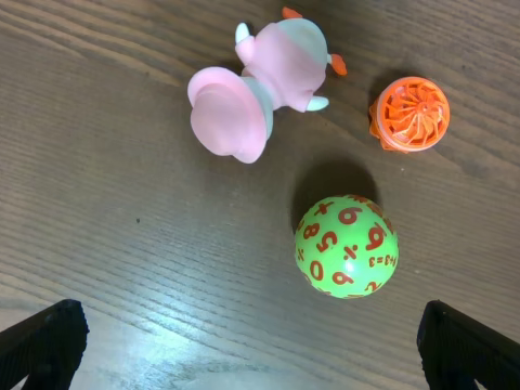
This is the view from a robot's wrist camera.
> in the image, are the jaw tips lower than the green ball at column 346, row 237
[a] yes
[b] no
a
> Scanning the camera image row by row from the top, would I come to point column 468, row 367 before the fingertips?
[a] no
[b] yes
a
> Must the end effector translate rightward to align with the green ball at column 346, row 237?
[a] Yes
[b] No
a
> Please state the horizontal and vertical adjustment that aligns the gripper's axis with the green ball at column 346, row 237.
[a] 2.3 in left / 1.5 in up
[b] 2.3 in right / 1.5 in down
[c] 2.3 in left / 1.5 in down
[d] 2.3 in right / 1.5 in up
b
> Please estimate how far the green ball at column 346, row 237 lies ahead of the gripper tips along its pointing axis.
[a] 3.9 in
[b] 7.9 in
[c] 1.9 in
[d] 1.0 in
a
